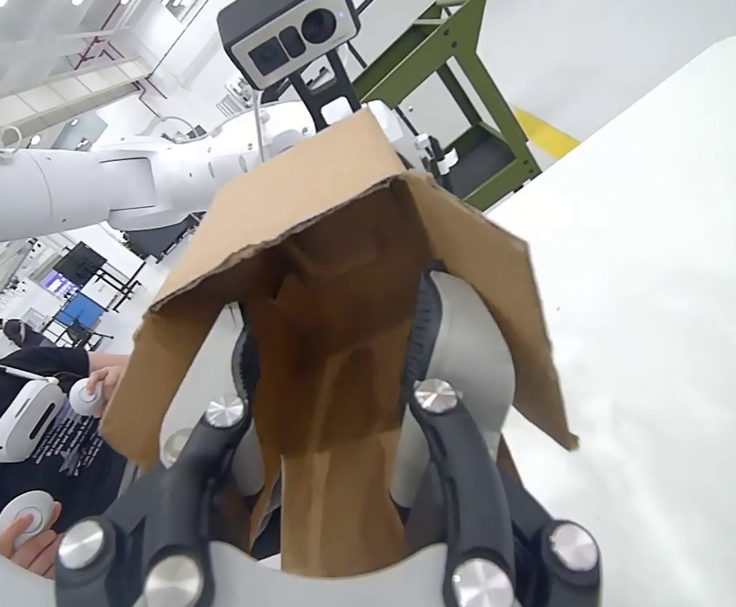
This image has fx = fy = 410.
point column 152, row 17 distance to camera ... 473.5 centimeters
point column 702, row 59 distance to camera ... 46.8 centimeters
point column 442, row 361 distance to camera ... 9.3 centimeters
